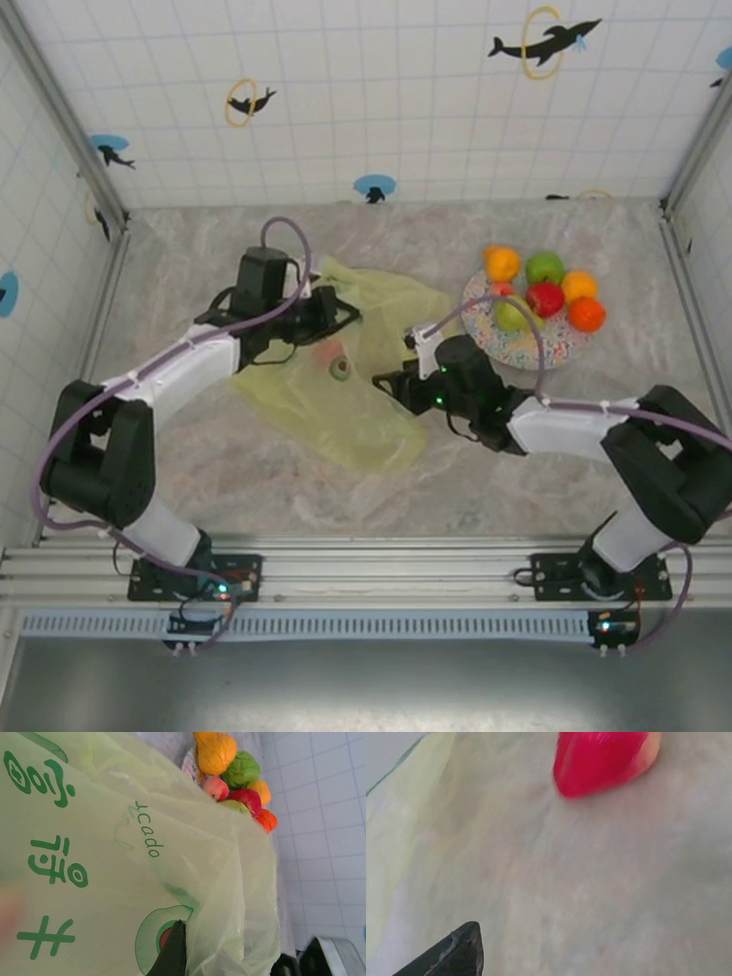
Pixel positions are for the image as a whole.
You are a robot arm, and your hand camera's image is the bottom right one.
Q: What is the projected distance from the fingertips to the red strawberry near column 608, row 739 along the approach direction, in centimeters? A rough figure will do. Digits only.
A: 13
